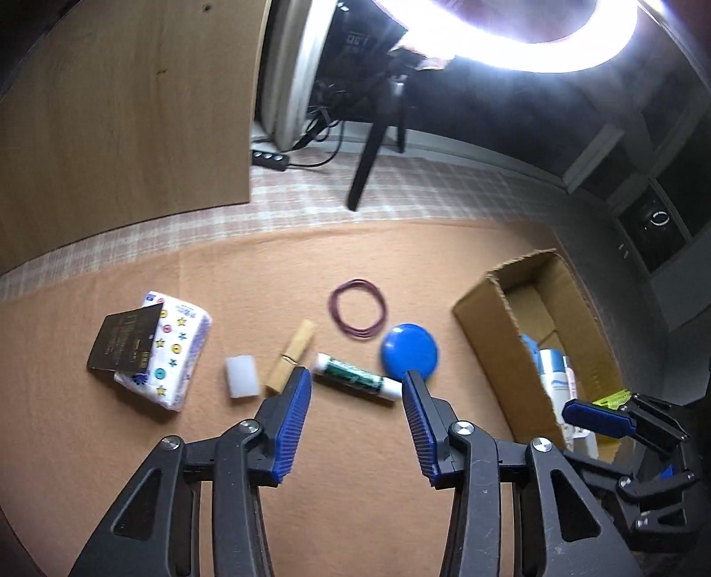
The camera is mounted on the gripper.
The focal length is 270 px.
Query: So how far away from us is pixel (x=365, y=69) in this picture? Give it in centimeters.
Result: About 22.8 centimeters
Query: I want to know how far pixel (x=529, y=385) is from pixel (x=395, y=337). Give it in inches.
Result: About 4.9 inches
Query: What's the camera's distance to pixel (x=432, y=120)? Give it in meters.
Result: About 0.397 meters
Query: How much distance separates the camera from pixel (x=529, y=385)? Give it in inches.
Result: About 7.4 inches
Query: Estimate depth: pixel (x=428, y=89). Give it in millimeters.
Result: About 337 millimeters
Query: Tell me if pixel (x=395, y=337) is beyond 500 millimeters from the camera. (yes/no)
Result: No
